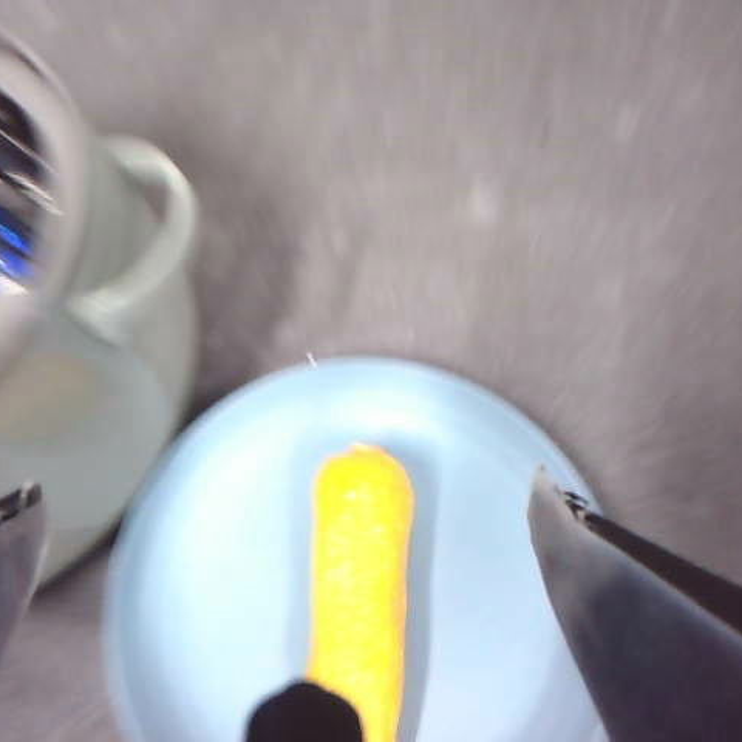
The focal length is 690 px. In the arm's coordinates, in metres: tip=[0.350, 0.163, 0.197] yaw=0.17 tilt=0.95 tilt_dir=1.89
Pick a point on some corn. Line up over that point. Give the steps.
Corn: at (362, 574)
Where the gripper would land: (367, 646)
Offset right in the picture ≈ 0.000 m
Offset up in the picture ≈ 0.024 m
Picture right, in the arm's axes = (cos(yaw), sin(yaw)) = (cos(0.17), sin(0.17)) = (0.986, 0.169)
Picture up, in the arm's axes = (-sin(yaw), cos(yaw)) = (-0.169, 0.986)
Move = offset right × picture right + offset up × picture up = 0.000 × (0.986, 0.169) + 0.024 × (-0.169, 0.986) = (-0.004, 0.024) m
Goal = tip + move = (0.350, 0.163) + (-0.004, 0.024) = (0.346, 0.187) m
Distance to move = √((-0.004)² + 0.024²) = 0.024 m
Lined up before the move (within 0.02 m)? 0.024 ≥ 0.02, so no
